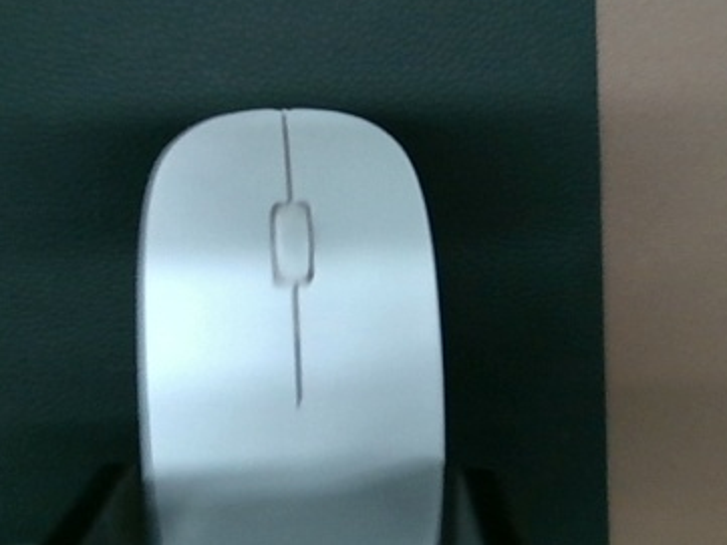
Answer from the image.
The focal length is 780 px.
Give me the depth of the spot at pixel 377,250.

I'd estimate 0.131 m.

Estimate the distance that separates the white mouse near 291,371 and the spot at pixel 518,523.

It's about 0.099 m.

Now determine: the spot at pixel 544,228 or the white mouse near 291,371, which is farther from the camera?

It's the spot at pixel 544,228.

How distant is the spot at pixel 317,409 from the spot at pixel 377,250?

They're about 0.028 m apart.

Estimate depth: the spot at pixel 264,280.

It's 0.128 m away.

